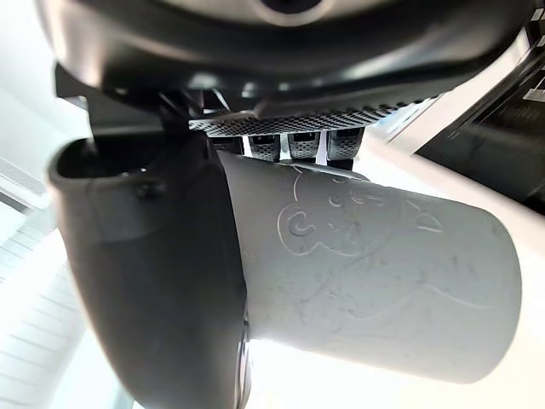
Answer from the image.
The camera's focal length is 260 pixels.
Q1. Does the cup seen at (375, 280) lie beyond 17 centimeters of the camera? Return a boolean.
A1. False

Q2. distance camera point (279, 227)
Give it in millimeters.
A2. I'd say 74 millimeters.

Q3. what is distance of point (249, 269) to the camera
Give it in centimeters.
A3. The camera is 7.1 centimeters from point (249, 269).

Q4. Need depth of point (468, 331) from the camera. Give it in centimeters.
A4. Around 6.8 centimeters.

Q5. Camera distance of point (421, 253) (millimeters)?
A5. Looks like 73 millimeters.

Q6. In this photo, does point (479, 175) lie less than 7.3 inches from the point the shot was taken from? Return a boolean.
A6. False

